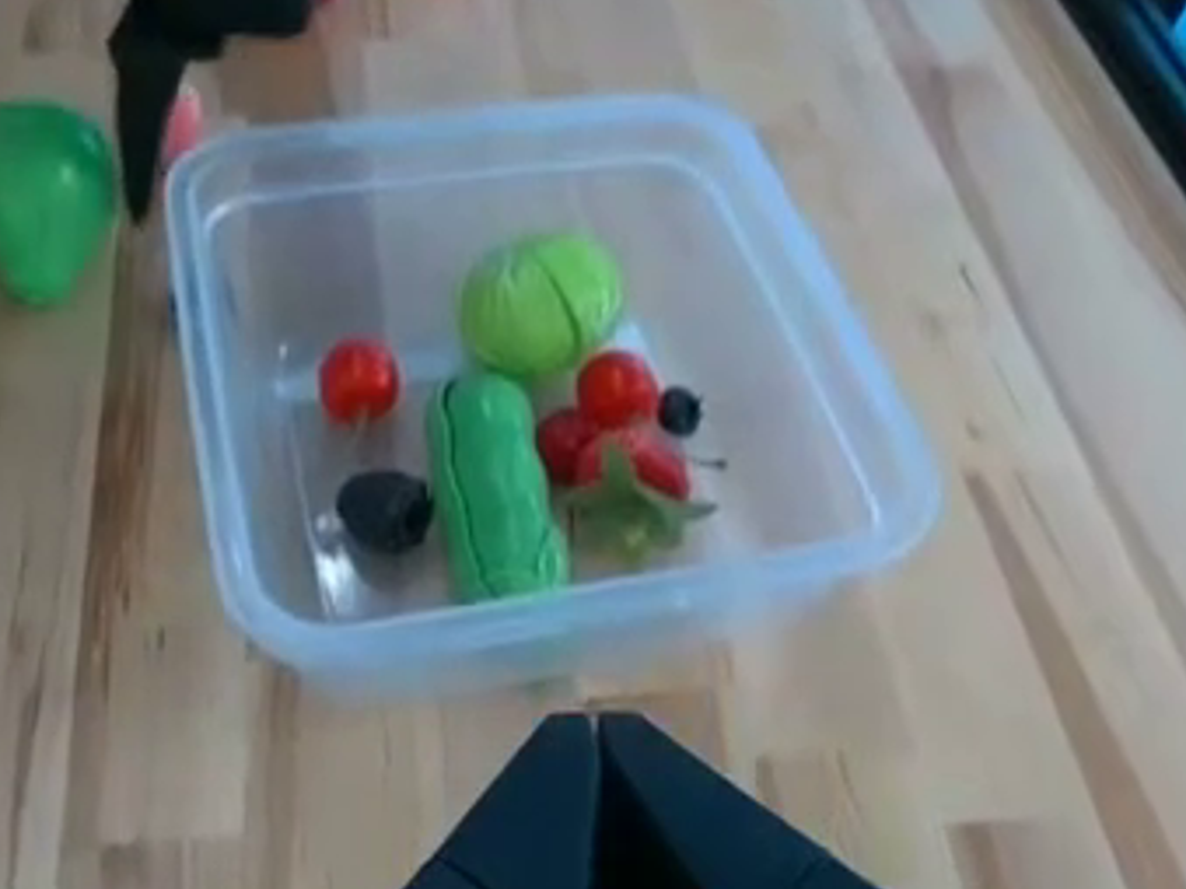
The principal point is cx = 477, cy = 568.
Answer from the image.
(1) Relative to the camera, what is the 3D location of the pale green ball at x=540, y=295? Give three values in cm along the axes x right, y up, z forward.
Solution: [1.3, 8.0, 33.4]
